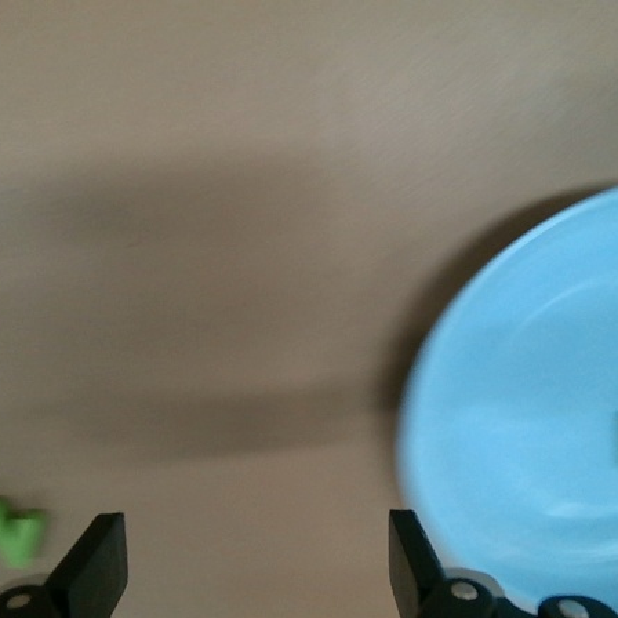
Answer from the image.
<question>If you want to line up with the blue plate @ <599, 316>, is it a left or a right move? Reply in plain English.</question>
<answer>For alignment with the blue plate @ <599, 316>, the direction of travel is right.</answer>
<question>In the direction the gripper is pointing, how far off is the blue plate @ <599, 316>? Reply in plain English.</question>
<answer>The forward offset of the blue plate @ <599, 316> from the gripper's fingertips along the approach axis is 2.3 inches.</answer>
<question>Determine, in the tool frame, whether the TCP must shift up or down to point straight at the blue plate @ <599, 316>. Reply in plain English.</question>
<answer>In the gripper frame, the vertical direction toward the blue plate @ <599, 316> is up.</answer>
